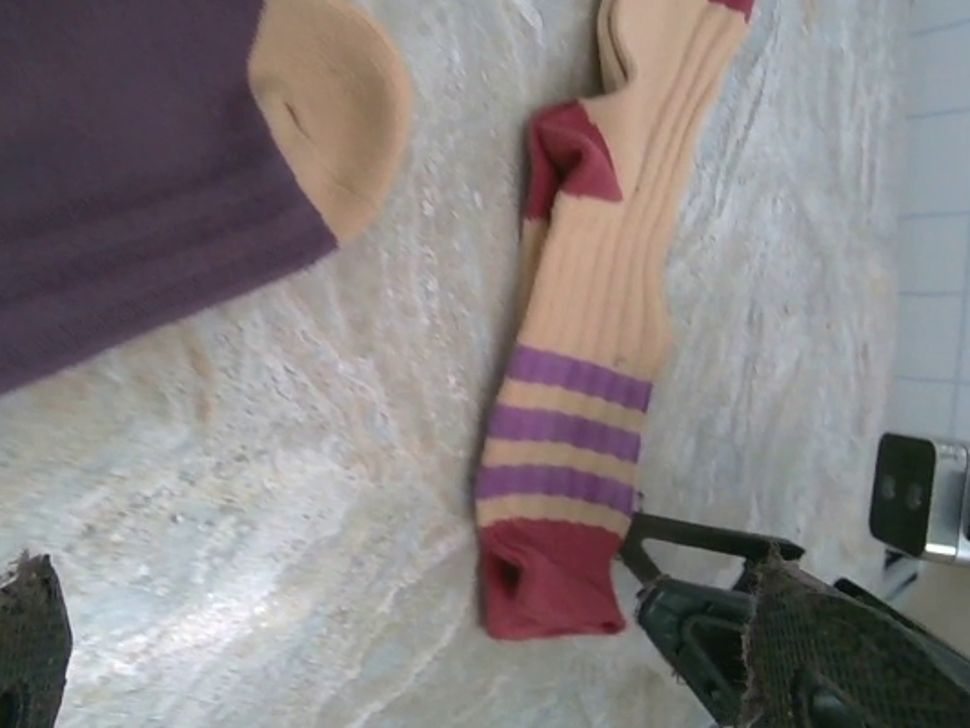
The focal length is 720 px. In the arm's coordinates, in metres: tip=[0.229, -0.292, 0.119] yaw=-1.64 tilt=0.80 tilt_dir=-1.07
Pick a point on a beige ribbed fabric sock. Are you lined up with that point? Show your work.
Beige ribbed fabric sock: pixel (614, 153)
Going straight down, the gripper lands at: (123, 467)
Gap right in the image ≈ 0.182 m
Gap up in the image ≈ 0.097 m
Image right, in the arm's axes = (cos(yaw), sin(yaw)) = (cos(-1.64), sin(-1.64)) = (-0.069, -0.998)
Image up, in the arm's axes = (-sin(yaw), cos(yaw)) = (0.998, -0.069)
Move = gap right × image right + gap up × image up = 0.182 × (-0.069, -0.998) + 0.097 × (0.998, -0.069) = (0.084, -0.188) m
New position = tip + move = (0.229, -0.292) + (0.084, -0.188) = (0.313, -0.480) m
Distance to move = √(0.084² + (-0.188)²) = 0.206 m
Lined up (within 0.02 m)? 0.206 ≥ 0.02, so no
